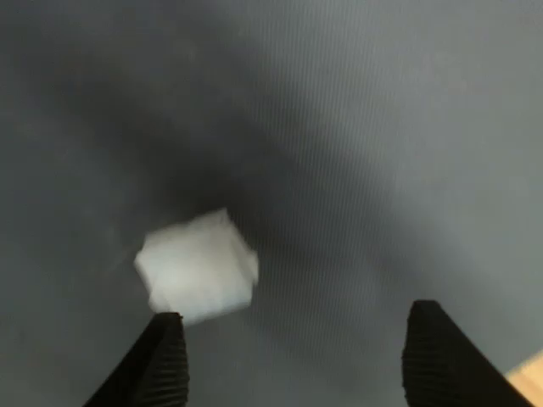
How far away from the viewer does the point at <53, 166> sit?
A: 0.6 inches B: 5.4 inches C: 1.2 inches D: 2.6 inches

B: 5.4 inches

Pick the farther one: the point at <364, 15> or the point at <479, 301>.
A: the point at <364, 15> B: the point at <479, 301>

B: the point at <479, 301>

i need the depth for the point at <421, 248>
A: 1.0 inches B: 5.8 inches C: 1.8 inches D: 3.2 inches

B: 5.8 inches

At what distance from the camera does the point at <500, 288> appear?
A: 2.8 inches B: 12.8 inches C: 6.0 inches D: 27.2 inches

C: 6.0 inches

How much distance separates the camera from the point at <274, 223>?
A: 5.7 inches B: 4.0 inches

A: 5.7 inches

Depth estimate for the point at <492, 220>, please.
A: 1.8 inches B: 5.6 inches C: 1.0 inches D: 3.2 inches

B: 5.6 inches

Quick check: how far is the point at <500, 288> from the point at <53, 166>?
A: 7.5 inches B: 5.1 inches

B: 5.1 inches

